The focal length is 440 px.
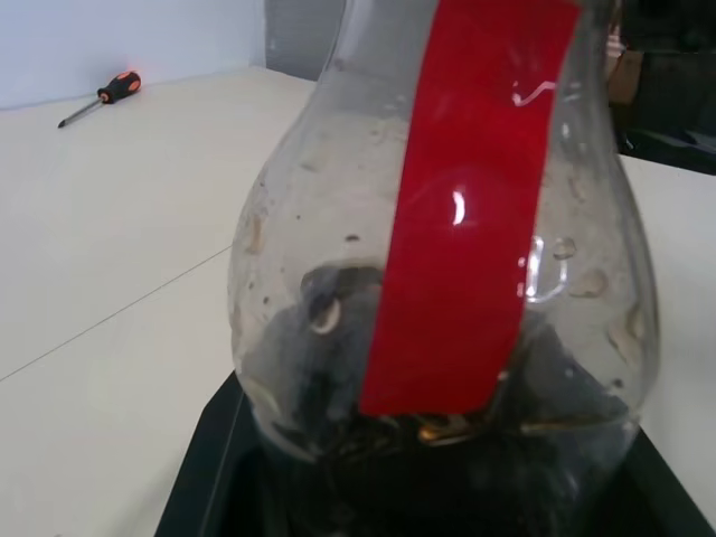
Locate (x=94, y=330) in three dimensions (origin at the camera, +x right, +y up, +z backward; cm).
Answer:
(-15.8, -3.6, -26.3)

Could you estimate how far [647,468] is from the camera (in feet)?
0.21

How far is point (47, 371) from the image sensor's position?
0.24m

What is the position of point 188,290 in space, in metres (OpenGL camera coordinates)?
(-0.115, -0.013, -0.299)

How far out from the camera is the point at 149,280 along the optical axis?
0.31m

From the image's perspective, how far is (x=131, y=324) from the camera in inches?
10.58

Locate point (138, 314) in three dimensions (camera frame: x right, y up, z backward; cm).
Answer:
(-13.8, -2.8, -27.6)

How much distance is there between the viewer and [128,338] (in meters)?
0.26

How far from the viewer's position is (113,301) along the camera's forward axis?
285 millimetres

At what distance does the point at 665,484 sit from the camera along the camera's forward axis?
6.3 centimetres

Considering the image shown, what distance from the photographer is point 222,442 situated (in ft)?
0.21

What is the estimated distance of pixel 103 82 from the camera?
2.174ft
